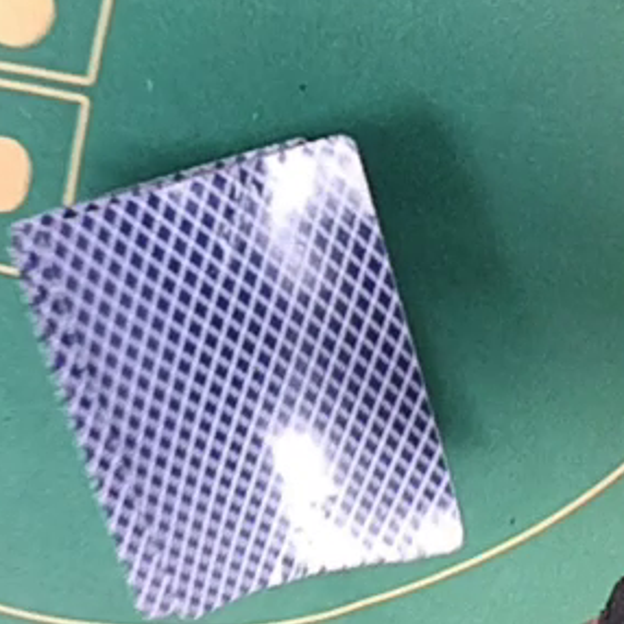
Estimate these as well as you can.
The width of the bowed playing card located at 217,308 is 2.5 in.
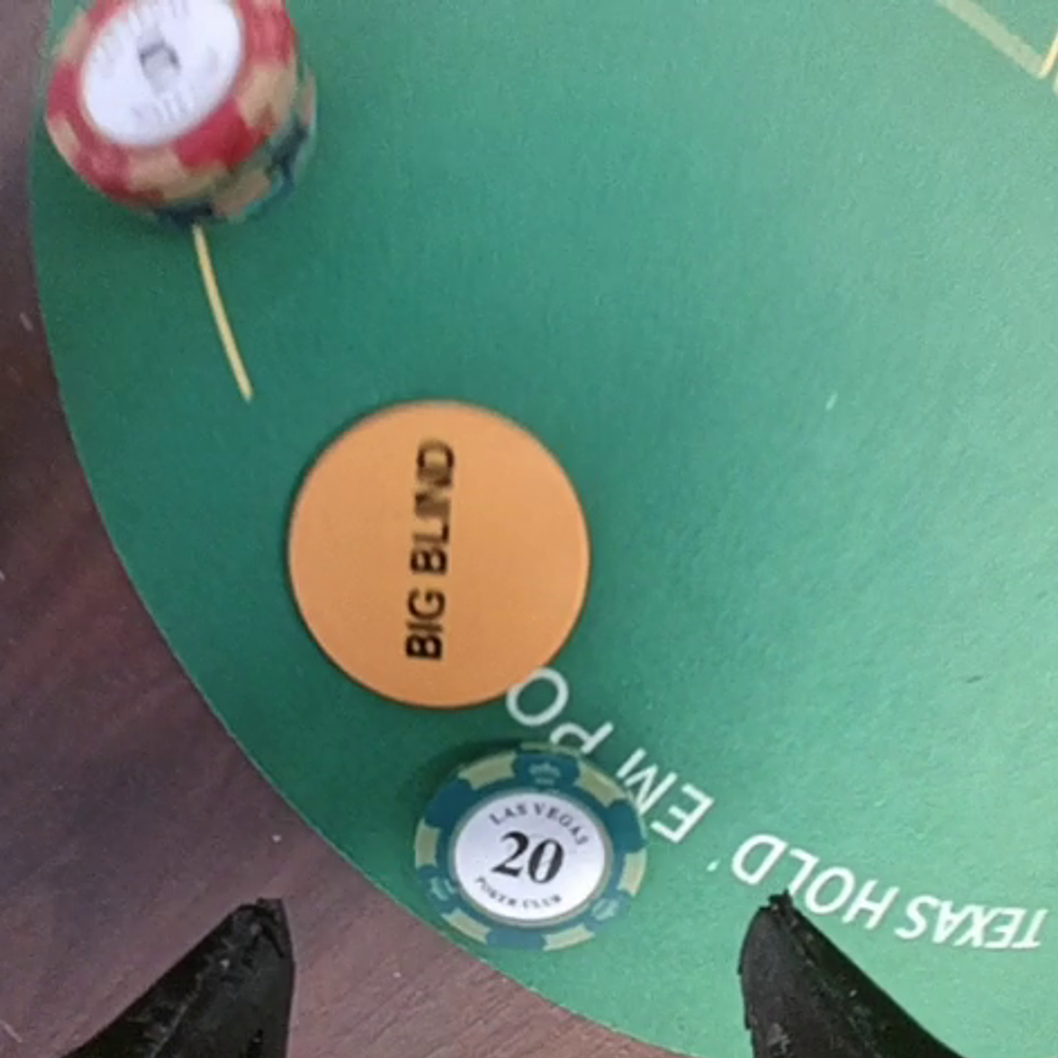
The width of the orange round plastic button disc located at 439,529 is 1.9 in.
